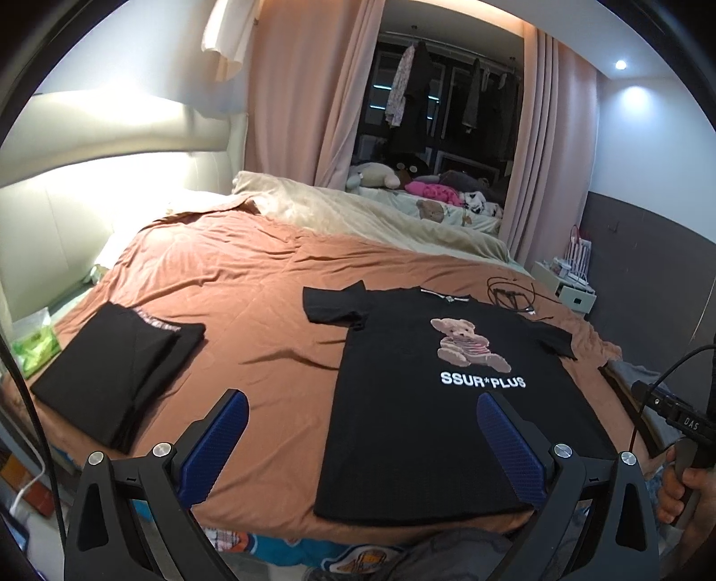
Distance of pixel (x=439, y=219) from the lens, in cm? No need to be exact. 172
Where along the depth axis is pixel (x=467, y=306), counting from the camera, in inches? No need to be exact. 31
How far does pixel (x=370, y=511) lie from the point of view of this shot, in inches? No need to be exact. 9
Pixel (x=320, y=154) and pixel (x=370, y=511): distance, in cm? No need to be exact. 169
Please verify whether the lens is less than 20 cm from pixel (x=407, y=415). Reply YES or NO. NO
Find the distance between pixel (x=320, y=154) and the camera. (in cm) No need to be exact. 146
